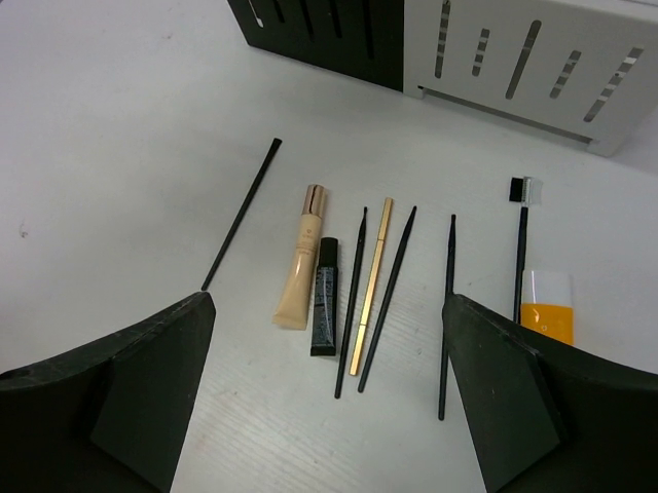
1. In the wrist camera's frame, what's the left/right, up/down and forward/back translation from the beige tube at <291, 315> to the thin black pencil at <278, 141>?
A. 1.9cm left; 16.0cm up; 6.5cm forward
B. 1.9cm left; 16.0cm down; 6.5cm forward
A
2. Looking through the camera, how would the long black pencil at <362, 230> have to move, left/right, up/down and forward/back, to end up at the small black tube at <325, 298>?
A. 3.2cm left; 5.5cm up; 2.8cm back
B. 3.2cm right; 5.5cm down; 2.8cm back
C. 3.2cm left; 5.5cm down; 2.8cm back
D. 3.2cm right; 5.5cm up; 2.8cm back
C
